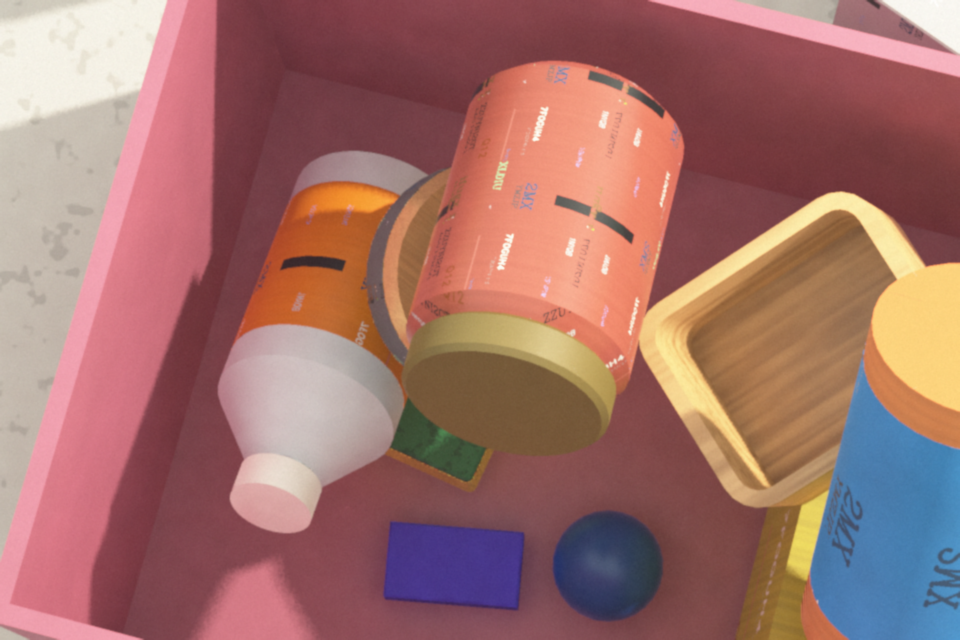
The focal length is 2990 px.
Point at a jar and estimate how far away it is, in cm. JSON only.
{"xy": [542, 259], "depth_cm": 95.7}
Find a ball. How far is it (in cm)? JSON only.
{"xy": [608, 566], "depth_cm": 113.3}
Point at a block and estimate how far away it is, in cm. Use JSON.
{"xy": [454, 565], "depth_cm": 116.3}
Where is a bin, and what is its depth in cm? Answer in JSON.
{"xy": [778, 346], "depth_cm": 107.6}
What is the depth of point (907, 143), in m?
1.08
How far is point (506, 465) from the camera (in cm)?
118.5
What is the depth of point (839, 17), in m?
1.10
